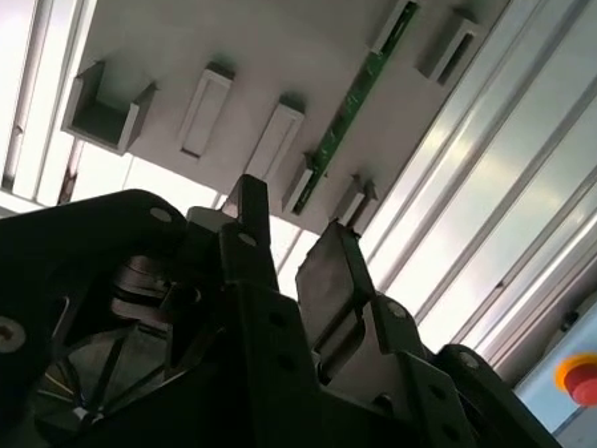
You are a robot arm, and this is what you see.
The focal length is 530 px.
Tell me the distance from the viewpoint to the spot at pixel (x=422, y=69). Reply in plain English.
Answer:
Looking through the camera, the spot at pixel (x=422, y=69) is about 31.3 cm away.
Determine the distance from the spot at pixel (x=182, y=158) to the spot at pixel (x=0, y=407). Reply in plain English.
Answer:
Straight-line distance, the spot at pixel (x=182, y=158) to the spot at pixel (x=0, y=407): 28.6 cm.
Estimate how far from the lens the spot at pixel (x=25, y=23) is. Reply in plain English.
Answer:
The depth at the spot at pixel (x=25, y=23) is 30.7 cm.
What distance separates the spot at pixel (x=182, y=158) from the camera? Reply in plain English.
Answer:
The range from the camera to the spot at pixel (x=182, y=158) is 33.9 cm.
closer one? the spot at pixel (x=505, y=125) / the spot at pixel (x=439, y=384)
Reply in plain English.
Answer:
Between the spot at pixel (x=439, y=384) and the spot at pixel (x=505, y=125), the nearer to the camera turns out to be the spot at pixel (x=439, y=384).
